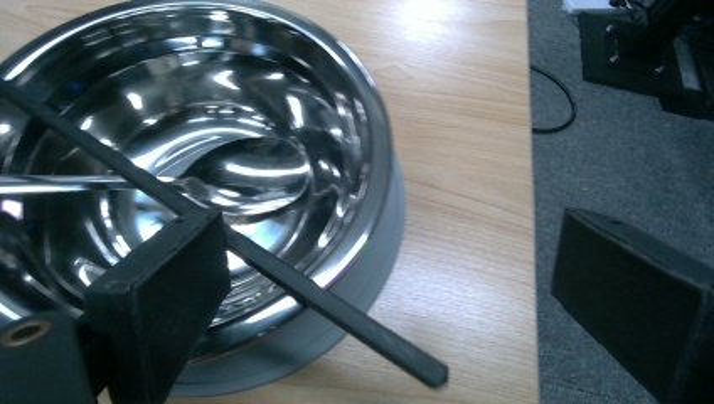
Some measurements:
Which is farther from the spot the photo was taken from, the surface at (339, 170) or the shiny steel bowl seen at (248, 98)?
The shiny steel bowl seen at (248, 98)
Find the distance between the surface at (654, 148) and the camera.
Approx. 39.8 in
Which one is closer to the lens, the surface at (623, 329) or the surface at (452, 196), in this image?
The surface at (623, 329)
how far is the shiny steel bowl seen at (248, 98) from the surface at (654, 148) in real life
Approx. 48.2 in
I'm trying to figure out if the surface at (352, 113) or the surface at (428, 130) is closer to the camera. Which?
The surface at (352, 113)
